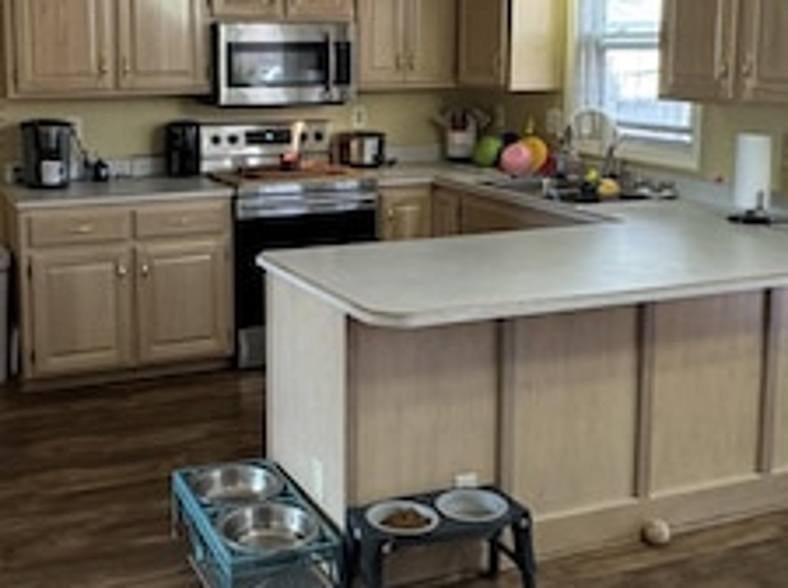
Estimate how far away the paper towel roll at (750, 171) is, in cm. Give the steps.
Edges: (755, 133), (750, 211)
Actual size: about 30.8 cm
Size in pixels = sqrt((755 - 750)^2 + (211 - 133)^2) = 78 px
Focal length: about 1020 px
Distance from the camera = focal length * actual size / size in pixels = 1020 * 30.8 / 78 = 402.8 cm
